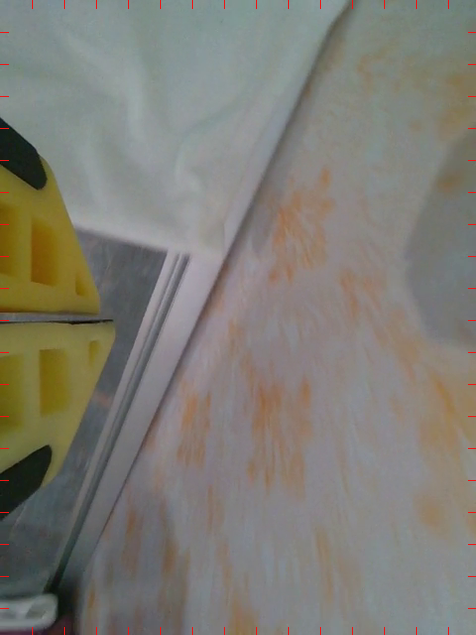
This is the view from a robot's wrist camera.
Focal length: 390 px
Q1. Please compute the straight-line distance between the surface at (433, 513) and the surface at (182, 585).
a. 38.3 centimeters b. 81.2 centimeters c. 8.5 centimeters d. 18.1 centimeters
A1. d. 18.1 centimeters

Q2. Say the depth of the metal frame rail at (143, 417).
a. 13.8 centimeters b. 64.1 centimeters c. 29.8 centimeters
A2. c. 29.8 centimeters

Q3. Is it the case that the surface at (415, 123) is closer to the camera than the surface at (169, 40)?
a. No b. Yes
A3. b. Yes

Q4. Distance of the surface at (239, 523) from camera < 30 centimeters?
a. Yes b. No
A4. a. Yes

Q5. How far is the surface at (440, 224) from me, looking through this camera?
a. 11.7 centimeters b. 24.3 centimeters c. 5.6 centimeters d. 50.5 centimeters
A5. a. 11.7 centimeters

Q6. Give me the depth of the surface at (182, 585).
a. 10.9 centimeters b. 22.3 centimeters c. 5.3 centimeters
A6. b. 22.3 centimeters

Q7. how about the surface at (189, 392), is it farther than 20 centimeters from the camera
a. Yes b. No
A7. a. Yes

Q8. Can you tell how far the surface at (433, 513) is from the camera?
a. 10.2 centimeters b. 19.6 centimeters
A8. a. 10.2 centimeters

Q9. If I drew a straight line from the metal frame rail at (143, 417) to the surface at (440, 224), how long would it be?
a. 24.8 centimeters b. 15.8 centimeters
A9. a. 24.8 centimeters

